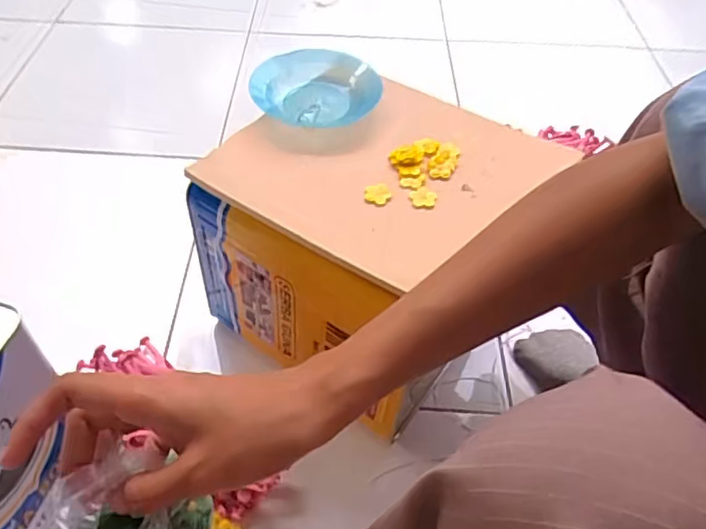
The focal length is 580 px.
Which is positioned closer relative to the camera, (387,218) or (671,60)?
(387,218)

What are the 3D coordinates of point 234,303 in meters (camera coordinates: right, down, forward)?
(-0.129, 0.041, 0.615)

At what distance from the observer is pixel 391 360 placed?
0.26 metres

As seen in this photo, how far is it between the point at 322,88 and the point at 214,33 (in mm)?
642

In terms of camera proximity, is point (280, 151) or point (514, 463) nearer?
point (514, 463)

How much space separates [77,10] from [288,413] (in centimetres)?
110.6

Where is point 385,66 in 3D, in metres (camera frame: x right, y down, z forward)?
(0.060, -0.397, 1.166)

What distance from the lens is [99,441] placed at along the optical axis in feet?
0.89

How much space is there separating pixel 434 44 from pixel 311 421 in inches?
39.81

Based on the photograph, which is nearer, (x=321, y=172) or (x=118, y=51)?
(x=321, y=172)

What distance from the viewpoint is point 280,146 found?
529mm

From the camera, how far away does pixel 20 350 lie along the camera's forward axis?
0.43m

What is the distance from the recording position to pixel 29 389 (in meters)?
0.44

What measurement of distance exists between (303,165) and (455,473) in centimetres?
35.6

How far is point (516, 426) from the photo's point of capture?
0.22 m

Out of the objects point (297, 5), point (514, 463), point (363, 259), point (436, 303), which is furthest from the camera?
point (297, 5)

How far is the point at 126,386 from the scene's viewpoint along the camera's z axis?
0.24 meters

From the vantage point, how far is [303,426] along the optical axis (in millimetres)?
249

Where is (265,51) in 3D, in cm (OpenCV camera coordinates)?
(-18.3, -43.3, 116.2)

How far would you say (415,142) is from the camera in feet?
1.78

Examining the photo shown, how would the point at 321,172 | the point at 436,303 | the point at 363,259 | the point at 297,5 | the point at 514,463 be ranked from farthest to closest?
the point at 297,5
the point at 321,172
the point at 363,259
the point at 436,303
the point at 514,463

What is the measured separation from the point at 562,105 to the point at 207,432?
3.734ft

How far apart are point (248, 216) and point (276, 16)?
2.424 feet
